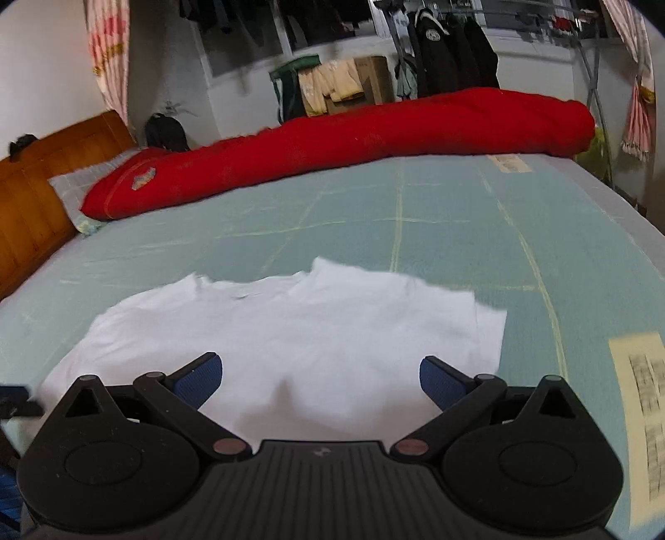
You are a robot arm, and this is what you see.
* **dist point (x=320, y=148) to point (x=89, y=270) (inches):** 25.9
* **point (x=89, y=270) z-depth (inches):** 24.3
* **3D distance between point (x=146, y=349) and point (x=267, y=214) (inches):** 13.4
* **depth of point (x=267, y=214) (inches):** 21.8
